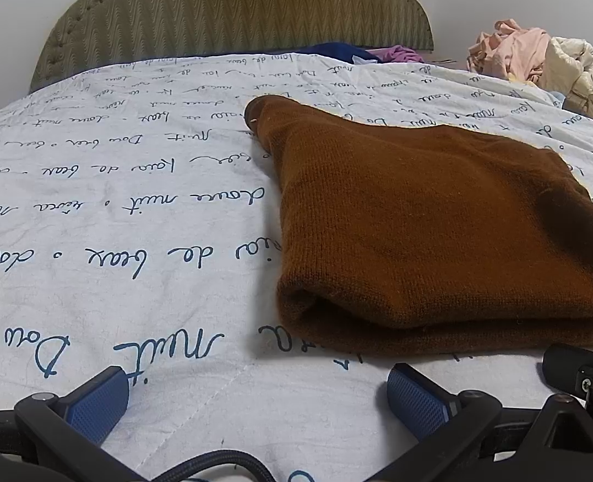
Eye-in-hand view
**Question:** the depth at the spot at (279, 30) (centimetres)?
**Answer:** around 148.5 centimetres

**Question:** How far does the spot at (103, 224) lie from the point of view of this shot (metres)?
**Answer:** around 0.234 metres

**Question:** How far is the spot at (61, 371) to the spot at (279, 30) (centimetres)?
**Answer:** around 161.6 centimetres

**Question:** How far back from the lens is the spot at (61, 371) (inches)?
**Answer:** around 5.4 inches

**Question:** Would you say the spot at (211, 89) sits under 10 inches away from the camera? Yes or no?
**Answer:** no

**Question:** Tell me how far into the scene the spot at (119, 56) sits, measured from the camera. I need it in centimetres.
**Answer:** around 111.5 centimetres

